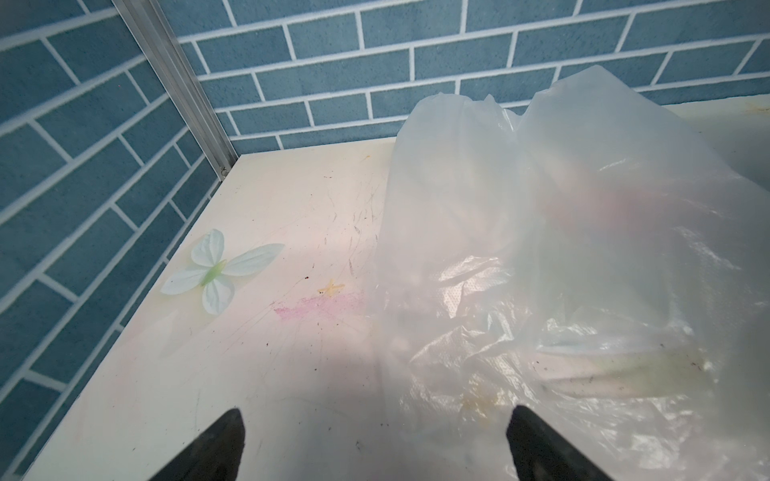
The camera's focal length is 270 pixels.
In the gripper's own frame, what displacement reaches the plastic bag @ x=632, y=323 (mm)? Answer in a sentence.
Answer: It's 165 mm right, 25 mm down and 74 mm forward in the gripper's frame.
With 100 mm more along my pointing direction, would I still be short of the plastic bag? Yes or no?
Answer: No.
